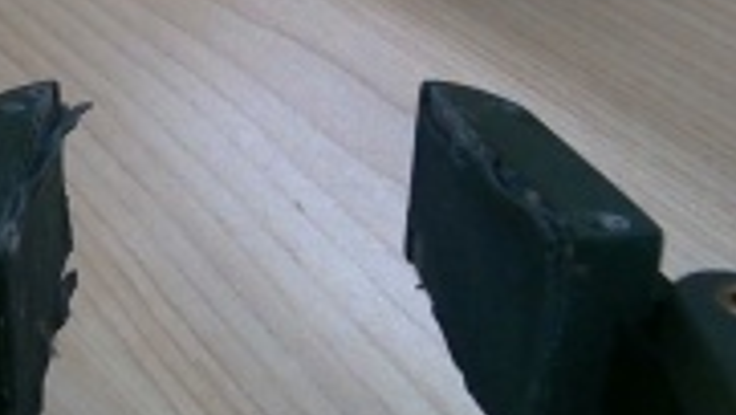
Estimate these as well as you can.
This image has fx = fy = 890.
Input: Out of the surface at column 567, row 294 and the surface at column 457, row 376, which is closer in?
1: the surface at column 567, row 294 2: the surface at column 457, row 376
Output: 1: the surface at column 567, row 294
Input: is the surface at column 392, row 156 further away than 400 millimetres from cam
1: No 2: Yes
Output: 1: No
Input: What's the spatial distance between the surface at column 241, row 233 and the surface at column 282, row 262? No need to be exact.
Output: 11 millimetres
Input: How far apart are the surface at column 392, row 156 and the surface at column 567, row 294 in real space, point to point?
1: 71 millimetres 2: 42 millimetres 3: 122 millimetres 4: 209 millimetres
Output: 3: 122 millimetres
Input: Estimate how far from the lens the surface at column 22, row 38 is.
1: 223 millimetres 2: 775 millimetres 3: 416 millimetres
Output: 1: 223 millimetres
